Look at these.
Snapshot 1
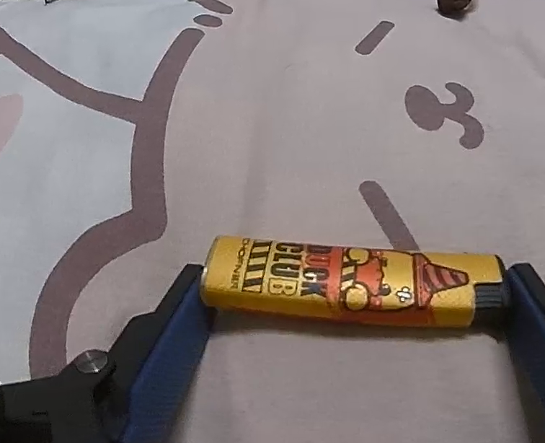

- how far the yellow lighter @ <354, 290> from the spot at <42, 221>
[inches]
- 3.9 inches
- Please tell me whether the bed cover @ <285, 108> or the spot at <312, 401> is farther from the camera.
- The bed cover @ <285, 108>
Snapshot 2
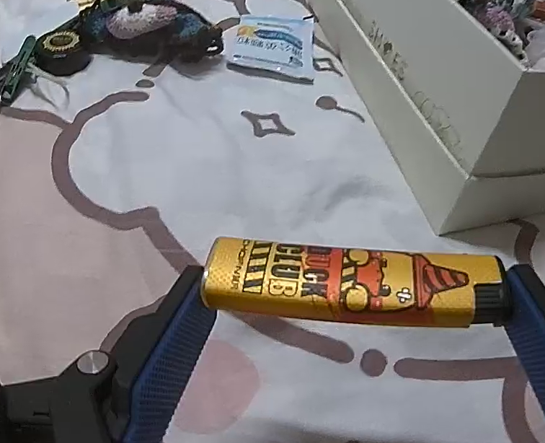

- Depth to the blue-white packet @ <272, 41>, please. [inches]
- 13.5 inches
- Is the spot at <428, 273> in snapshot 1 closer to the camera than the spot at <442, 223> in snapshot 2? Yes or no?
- Yes
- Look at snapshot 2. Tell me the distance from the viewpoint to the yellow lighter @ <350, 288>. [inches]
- 4.1 inches
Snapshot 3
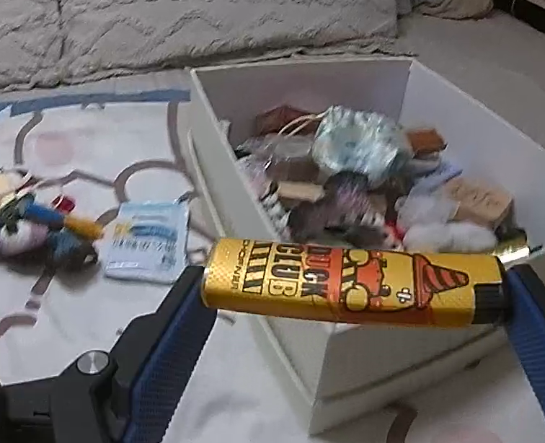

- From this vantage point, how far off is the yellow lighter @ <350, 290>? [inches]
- 4.1 inches
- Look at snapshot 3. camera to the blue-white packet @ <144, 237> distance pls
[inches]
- 14.7 inches
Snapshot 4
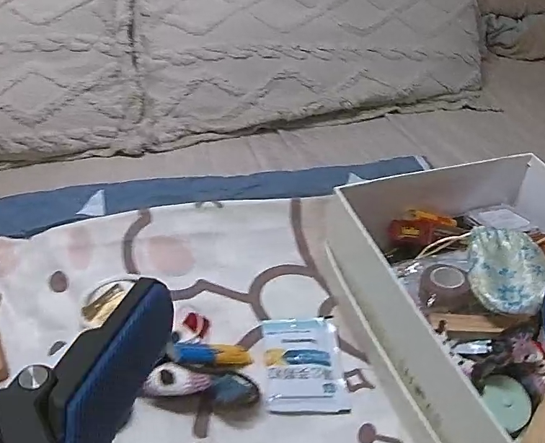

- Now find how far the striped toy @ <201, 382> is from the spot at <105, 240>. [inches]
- 8.0 inches
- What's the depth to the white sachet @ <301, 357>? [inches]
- 14.9 inches
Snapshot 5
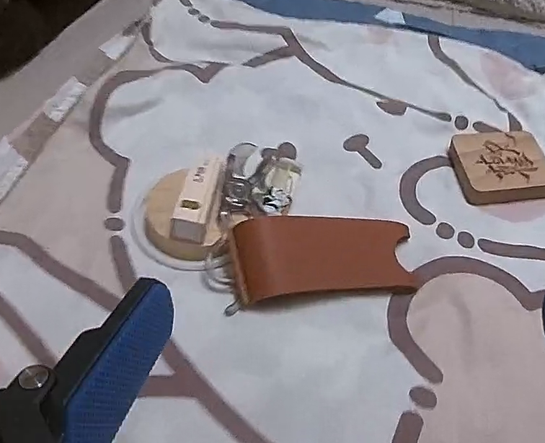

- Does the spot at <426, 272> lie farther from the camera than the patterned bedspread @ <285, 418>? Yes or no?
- Yes
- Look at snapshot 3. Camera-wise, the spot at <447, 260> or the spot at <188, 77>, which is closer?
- The spot at <447, 260>
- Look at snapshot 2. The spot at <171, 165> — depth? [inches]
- 10.2 inches
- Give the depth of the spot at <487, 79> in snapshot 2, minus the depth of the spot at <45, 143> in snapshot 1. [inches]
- 1.5 inches
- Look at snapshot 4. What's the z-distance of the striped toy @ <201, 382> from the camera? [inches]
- 12.6 inches
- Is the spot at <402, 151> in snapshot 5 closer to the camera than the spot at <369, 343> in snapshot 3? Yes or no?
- No
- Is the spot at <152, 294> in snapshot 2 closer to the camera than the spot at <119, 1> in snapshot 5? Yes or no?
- Yes
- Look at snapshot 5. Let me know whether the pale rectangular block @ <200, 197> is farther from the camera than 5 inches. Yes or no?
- Yes
